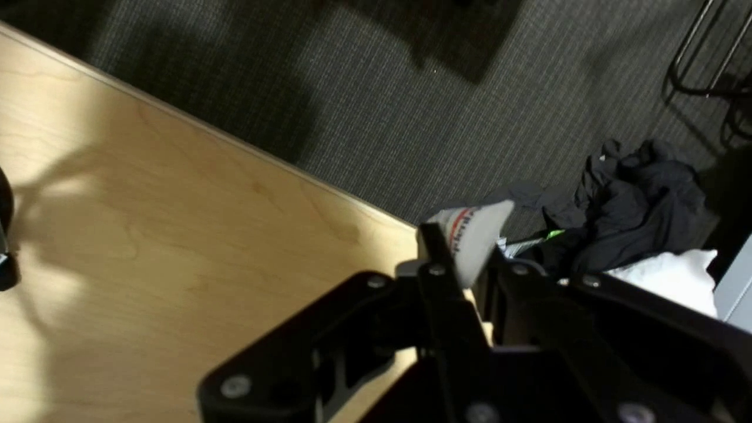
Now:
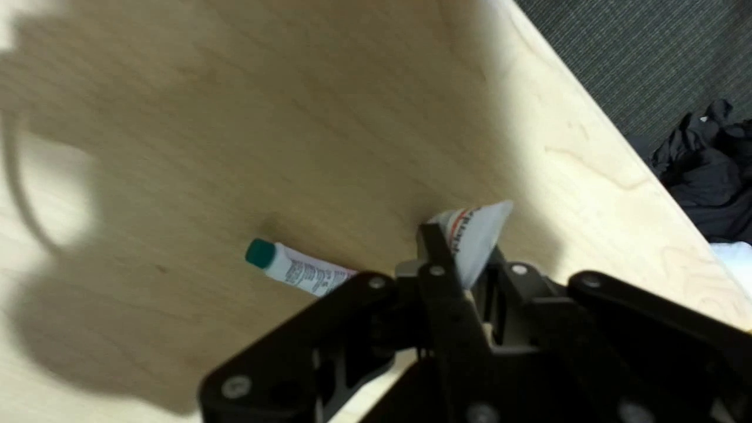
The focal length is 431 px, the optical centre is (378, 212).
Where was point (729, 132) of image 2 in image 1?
[625, 163]
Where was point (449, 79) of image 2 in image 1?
[339, 250]
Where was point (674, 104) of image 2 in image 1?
[574, 153]
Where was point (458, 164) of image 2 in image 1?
hidden
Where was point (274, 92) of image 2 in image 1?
[241, 286]
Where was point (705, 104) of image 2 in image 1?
[598, 146]
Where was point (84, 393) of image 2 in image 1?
out of view
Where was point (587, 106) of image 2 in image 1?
hidden
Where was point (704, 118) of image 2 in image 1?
[602, 157]
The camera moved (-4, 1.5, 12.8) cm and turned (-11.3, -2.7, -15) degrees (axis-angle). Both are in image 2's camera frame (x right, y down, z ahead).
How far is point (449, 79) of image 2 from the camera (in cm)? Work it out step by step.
Match in image 1: (339, 250)
Lens distortion: small
With the camera's turn undone = (339, 250) rotated by (11.3, 2.7, 15) degrees = (362, 157)
Parallax in x = 362 - 449 = -87 px
Pixels from centre = 362 - 378 = -16 px
Depth = (focal length × move right - pixels from centre × move ahead) / parallax = (431 × (-4) - (-16) × 12.8) / (-87) = (-1724 - (-204.8)) / (-87) = -1519.2 / (-87) = 17.5 cm
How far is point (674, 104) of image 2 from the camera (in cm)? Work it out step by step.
Match in image 1: (574, 153)
Lens distortion: small
With the camera's turn undone = (574, 153) rotated by (11.3, 2.7, 15) degrees = (627, 121)
Parallax in x = 627 - 674 = -47 px
Pixels from centre = 627 - 378 = 249 px
Depth = (focal length × move right - pixels from centre × move ahead) / parallax = (431 × (-4) - 249 × 12.8) / (-47) = (-1724 - 3187.2) / (-47) = -4911.2 / (-47) = 104.5 cm
